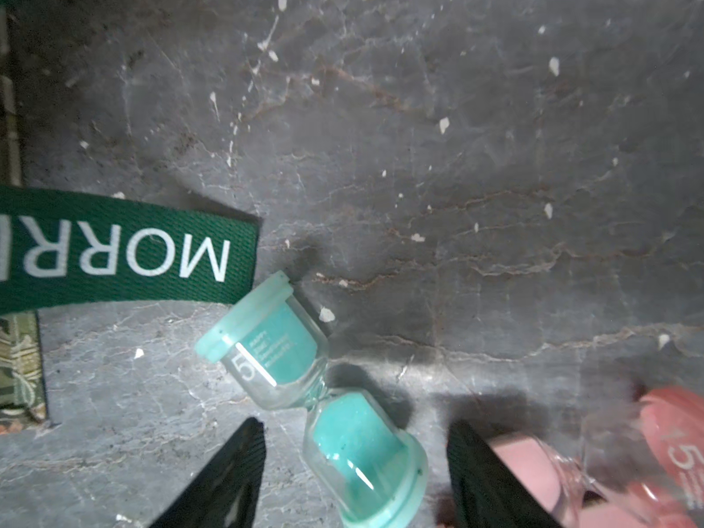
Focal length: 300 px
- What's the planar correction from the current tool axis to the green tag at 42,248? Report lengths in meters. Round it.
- 0.10 m to the left, then 0.05 m up
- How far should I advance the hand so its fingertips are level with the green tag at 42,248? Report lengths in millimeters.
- approx. 22 mm
